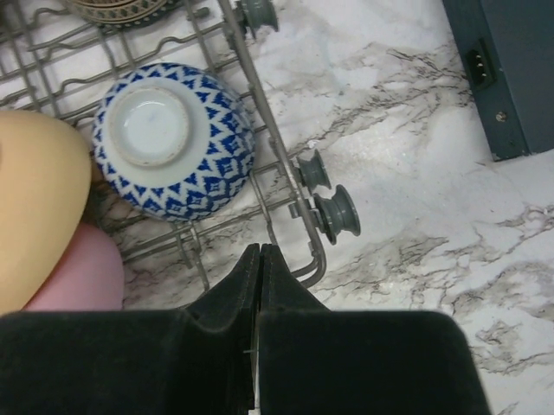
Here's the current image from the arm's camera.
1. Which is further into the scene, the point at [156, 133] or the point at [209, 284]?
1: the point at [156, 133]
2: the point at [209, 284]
2: the point at [209, 284]
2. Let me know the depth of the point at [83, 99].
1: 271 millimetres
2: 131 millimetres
1: 271 millimetres
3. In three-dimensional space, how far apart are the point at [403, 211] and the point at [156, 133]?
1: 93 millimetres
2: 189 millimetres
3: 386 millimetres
2: 189 millimetres
